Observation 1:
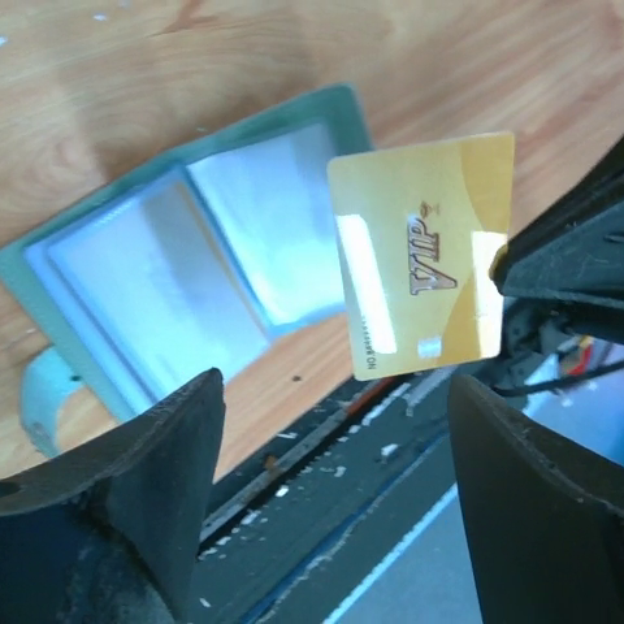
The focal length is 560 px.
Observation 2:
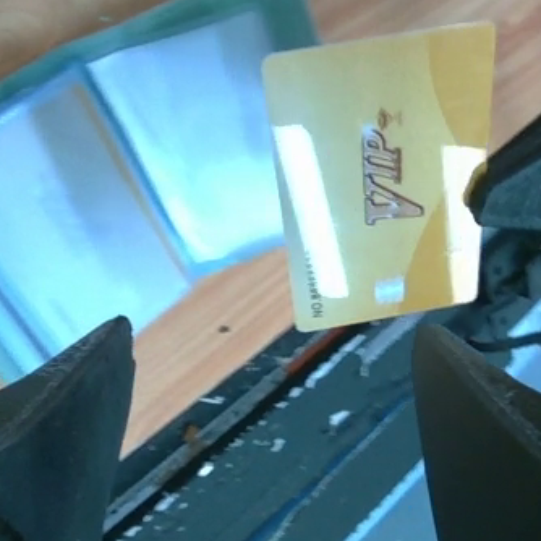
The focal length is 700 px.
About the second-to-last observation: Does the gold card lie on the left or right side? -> right
